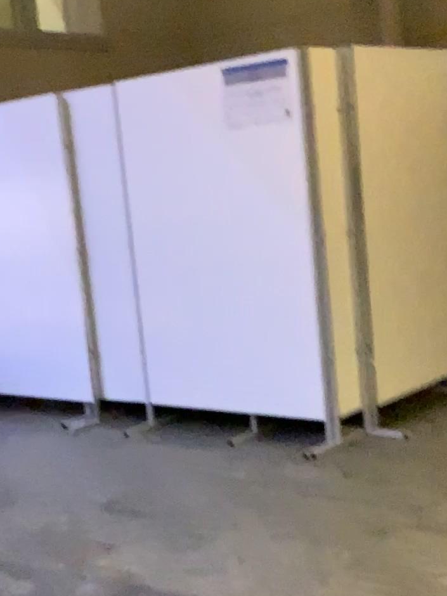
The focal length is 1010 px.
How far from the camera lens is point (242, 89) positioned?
5011 mm

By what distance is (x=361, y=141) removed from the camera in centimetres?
496

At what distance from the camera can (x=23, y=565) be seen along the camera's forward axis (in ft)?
12.7

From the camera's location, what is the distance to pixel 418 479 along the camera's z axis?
4.50m

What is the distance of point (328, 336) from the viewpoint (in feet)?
16.2

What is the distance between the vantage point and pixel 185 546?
393 cm

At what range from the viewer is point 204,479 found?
188 inches

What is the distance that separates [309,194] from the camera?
4847 mm
